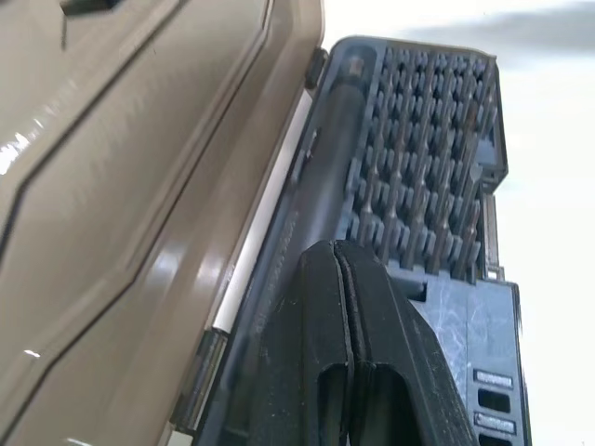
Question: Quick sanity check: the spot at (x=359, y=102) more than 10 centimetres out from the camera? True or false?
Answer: True

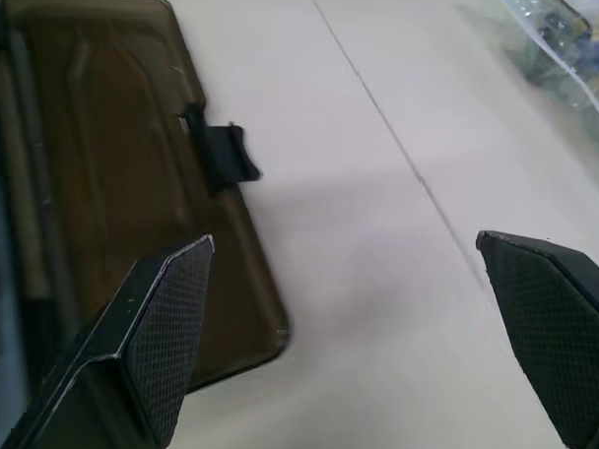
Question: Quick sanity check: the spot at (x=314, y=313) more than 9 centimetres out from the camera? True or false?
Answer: True

